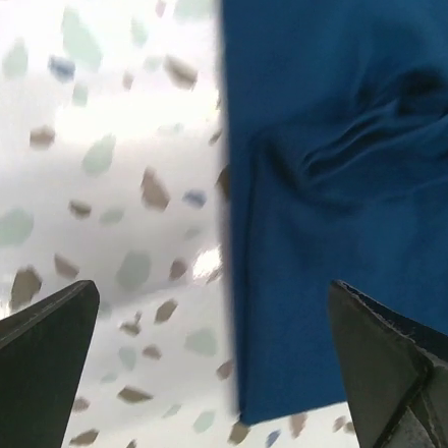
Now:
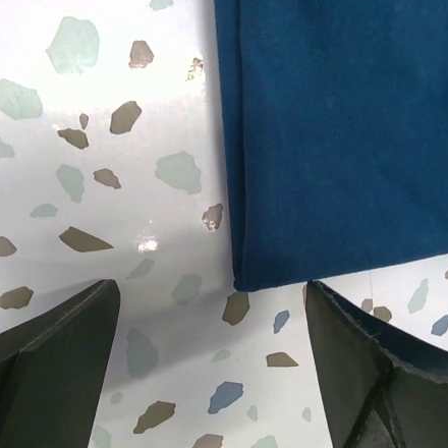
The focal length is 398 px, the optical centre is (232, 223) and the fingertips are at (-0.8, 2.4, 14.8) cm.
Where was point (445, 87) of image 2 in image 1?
[400, 268]
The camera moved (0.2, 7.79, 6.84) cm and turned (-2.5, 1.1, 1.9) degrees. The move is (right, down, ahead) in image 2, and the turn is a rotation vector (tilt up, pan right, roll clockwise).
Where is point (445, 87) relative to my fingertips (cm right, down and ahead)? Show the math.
Same point in image 1: (400, 268)
Lens distortion: small
Corrected for the turn = (400, 268) rotated by (2.5, -1.1, -1.9) degrees = (392, 245)
Shift in y = 245 - 87 = 158 px
Pixels from centre = 245 - 223 = 22 px
Depth = (focal length * move down - pixels from centre * move ahead) / shift = (398 * 7.79 - 22 * 6.84) / 158 = (3100.42 - 150.48) / 158 = 2949.94 / 158 = 18.7 cm
Right of the camera = (x - centre x) * depth / focal length = (445 - 232) * 18.7 / 398 = 10.0 cm
Down from the camera = (y - centre y) * depth / focal length = (87 - 223) * 18.7 / 398 = -6.4 cm
From the fingertips = (right, down, depth) - fingertips = (10.0, -6.4, 18.7) - (-0.8, 2.4, 14.8) = (10.8, -8.8, 3.9) cm
Would closing now pinch that exact spot? no
